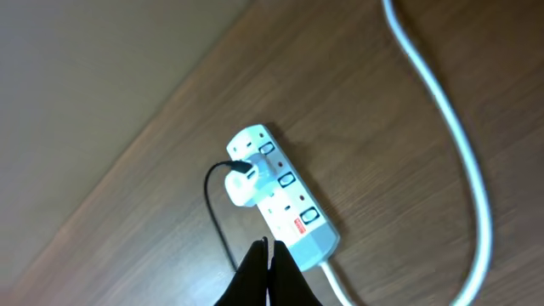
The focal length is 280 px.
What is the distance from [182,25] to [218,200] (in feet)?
0.980

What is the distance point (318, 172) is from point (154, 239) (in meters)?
0.325

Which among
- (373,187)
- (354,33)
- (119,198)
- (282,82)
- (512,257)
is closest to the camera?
(512,257)

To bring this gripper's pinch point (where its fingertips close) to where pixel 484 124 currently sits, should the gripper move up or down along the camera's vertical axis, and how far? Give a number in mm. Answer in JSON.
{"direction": "up", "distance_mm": 62}

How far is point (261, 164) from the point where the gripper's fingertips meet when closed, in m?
0.237

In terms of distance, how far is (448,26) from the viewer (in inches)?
11.90

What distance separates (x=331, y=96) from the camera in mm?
362

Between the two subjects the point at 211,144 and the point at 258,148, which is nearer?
the point at 258,148

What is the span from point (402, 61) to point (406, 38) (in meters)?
0.027

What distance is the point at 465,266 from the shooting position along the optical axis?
0.253m

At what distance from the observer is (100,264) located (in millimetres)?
554

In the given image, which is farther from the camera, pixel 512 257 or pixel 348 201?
pixel 348 201

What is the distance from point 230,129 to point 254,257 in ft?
1.238

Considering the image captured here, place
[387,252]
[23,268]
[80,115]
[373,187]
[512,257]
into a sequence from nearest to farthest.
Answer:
[512,257]
[387,252]
[373,187]
[80,115]
[23,268]

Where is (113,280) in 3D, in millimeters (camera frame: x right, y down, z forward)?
(-298, 245, 523)

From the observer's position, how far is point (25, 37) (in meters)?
0.369

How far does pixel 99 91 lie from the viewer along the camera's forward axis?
47.3cm

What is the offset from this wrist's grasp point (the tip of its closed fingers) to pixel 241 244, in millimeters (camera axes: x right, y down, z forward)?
(-38, 95, 292)

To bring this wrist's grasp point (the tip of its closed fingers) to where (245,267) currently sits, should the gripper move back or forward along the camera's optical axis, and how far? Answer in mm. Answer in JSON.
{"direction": "back", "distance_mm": 23}

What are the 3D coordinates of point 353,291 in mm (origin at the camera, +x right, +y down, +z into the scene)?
(91, 152, 299)

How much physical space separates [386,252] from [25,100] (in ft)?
1.819

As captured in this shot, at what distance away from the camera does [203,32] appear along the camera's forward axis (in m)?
0.492

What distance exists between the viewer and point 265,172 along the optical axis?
328 mm

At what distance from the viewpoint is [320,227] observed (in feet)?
1.027

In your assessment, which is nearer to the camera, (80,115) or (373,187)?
(373,187)

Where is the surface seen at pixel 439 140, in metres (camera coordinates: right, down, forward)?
(0.177, -0.012, 0.285)

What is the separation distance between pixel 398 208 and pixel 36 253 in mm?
866
